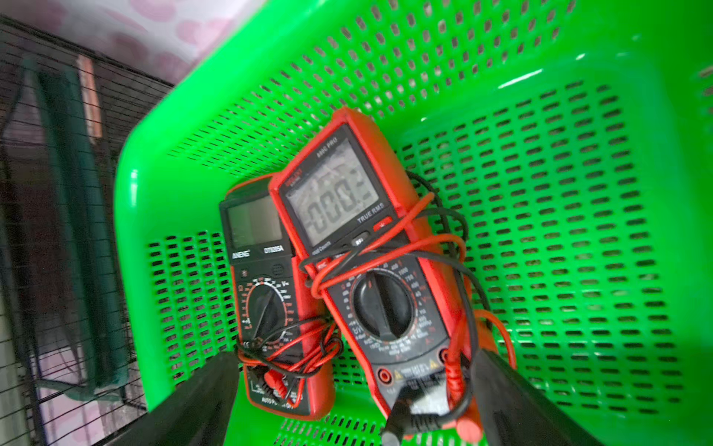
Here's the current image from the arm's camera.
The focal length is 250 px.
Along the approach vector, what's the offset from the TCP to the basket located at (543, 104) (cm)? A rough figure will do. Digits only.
9
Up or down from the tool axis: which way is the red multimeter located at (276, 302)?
down
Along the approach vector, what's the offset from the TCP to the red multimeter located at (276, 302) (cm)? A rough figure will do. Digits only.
9
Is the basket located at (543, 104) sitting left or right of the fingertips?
right
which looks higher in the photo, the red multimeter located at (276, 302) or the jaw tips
The red multimeter located at (276, 302).
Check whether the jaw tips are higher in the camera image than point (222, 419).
Yes.
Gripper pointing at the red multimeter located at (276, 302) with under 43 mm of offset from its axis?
No.
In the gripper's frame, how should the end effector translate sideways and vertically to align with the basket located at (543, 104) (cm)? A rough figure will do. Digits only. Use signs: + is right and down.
(10, -8)
